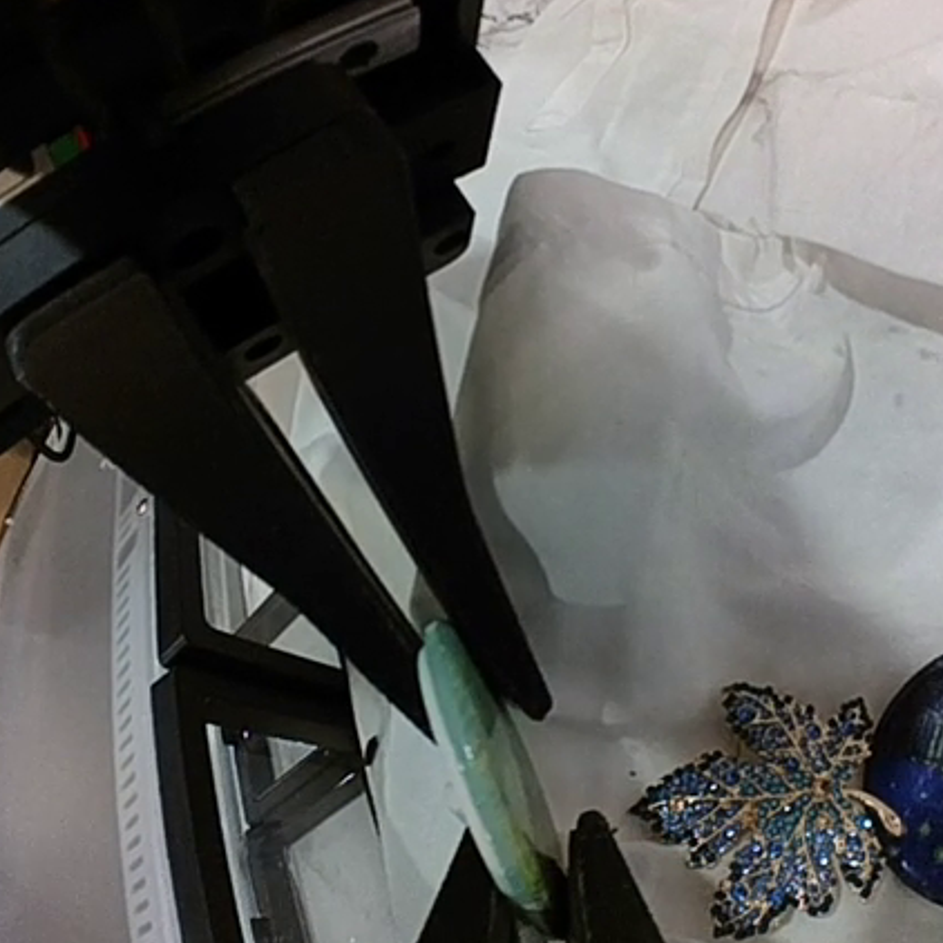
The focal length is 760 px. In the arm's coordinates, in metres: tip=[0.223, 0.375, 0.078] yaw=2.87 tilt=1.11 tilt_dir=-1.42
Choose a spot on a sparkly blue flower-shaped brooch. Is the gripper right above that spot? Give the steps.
Sparkly blue flower-shaped brooch: pixel (780, 805)
Spot straight below the gripper: (662, 838)
Error right in the picture ≈ 0.019 m
Error up in the picture ≈ 0.004 m
Picture right, in the arm's axes = (cos(yaw), sin(yaw)) = (cos(2.87), sin(2.87)) = (-0.963, 0.268)
Picture up, in the arm's axes = (-sin(yaw), cos(yaw)) = (-0.268, -0.963)
Move = error right * picture right + error up * picture up = 0.019 * (-0.963, 0.268) + 0.004 * (-0.268, -0.963) = (-0.019, 0.001) m
Target = tip + move = (0.223, 0.375) + (-0.019, 0.001) = (0.204, 0.376) m
Length of the move = sqrt((-0.019)^2 + 0.001^2) = 0.019 m
Lined up (within 0.02 m)? 0.019 < 0.02, so yes
